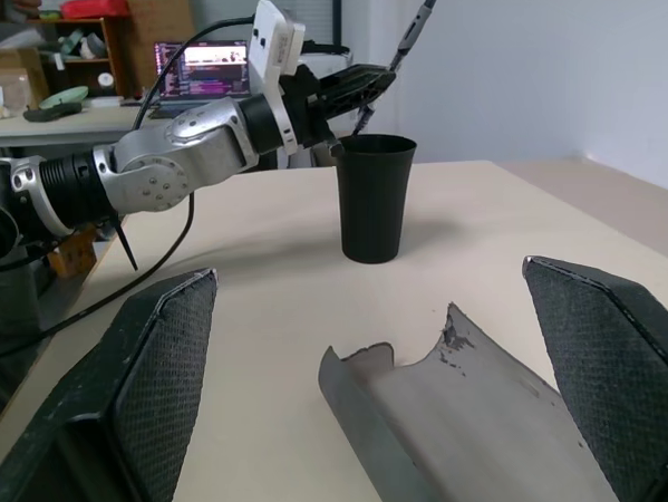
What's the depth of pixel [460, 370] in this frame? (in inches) 11.8 in
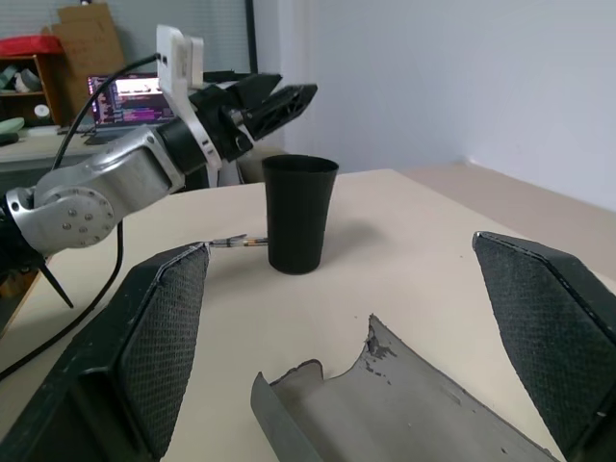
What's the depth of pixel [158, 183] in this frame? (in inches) 12.7 in
